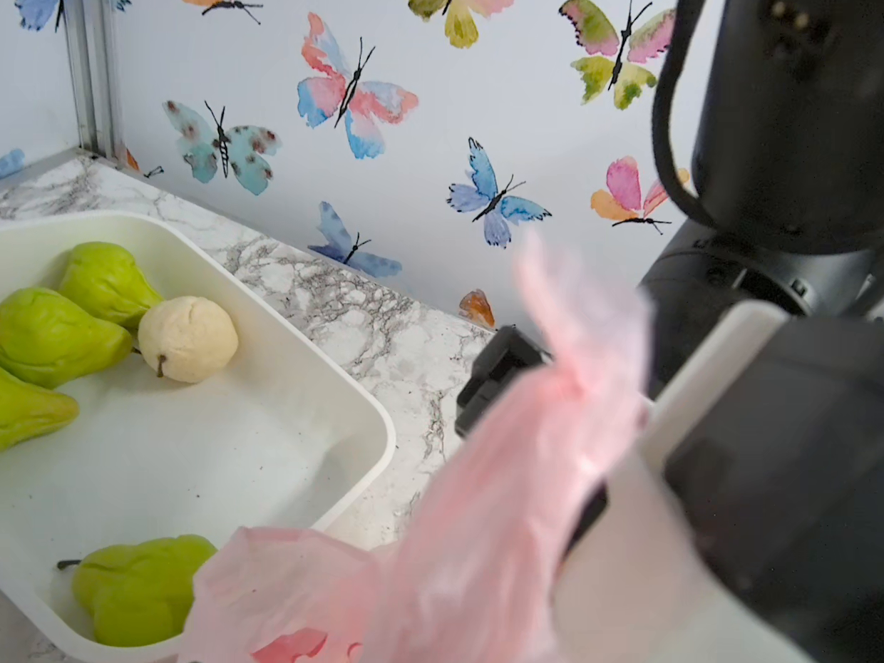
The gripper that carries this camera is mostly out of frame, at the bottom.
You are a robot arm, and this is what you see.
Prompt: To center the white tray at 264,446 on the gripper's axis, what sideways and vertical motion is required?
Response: Move 18.5 centimetres to the left and 15.2 centimetres down.

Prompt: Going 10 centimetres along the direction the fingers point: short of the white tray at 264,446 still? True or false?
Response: True.

